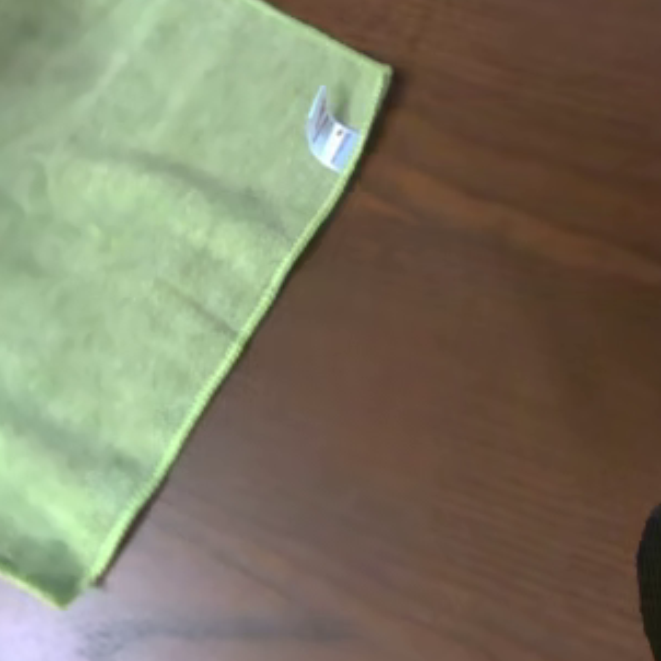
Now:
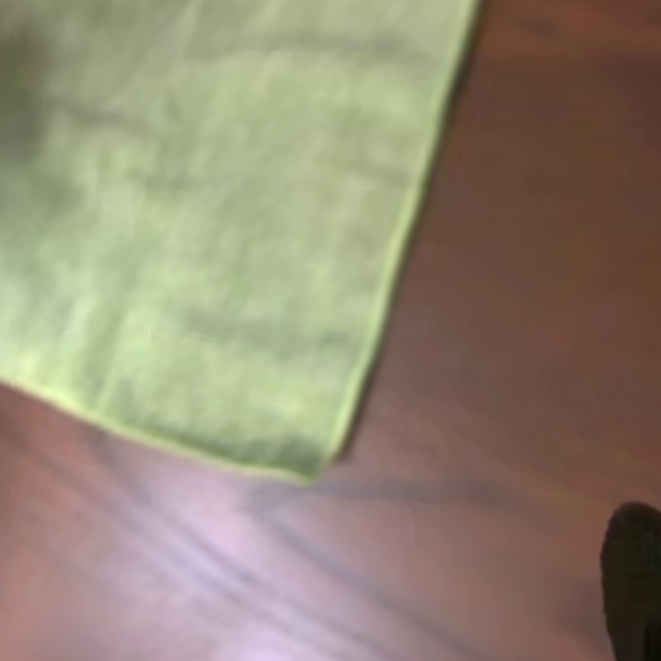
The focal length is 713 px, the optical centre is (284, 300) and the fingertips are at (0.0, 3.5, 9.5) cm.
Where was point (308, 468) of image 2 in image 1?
[68, 587]
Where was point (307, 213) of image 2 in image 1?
[133, 334]
